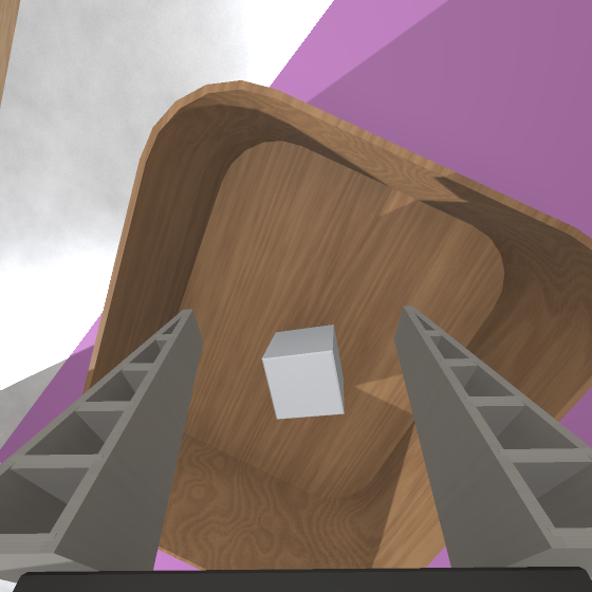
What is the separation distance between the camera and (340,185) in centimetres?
18.1

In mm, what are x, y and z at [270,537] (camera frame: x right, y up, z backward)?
(-18, -168, -206)

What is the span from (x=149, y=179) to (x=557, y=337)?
19.2 centimetres

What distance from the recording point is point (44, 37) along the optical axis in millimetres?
186

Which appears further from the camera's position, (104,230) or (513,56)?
(104,230)

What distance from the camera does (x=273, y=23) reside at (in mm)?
167

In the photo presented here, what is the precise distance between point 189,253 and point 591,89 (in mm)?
241

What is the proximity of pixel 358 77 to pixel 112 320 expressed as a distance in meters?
0.186

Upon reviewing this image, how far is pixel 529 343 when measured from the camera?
0.491 feet

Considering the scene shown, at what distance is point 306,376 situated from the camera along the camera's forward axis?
0.567 feet

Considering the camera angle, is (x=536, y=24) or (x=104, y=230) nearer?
(x=536, y=24)

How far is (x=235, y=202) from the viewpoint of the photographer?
0.193m

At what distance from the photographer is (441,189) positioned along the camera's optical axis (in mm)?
124

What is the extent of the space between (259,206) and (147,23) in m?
0.123

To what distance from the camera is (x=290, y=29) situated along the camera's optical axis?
16.7 cm

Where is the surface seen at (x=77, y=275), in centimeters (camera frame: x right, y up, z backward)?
(-16.8, 1.6, -22.8)
